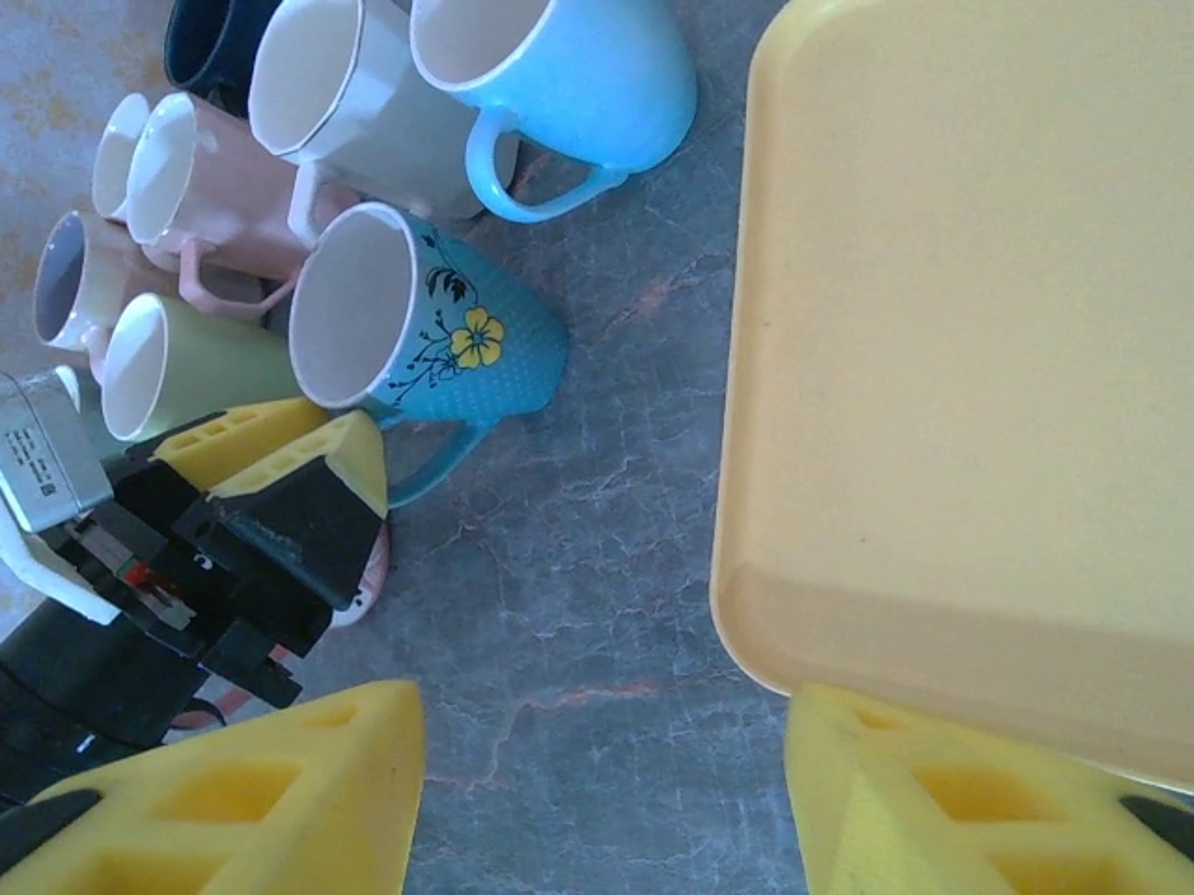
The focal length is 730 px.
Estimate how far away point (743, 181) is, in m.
0.29
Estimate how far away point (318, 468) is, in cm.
24.2
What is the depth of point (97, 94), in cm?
64.5
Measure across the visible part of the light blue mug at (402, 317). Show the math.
Physical size ≈ 11.1 cm
Edges: (331, 223), (489, 431)
Size in the image = √((489 - 331)² + (431 - 223)²) = 261 px
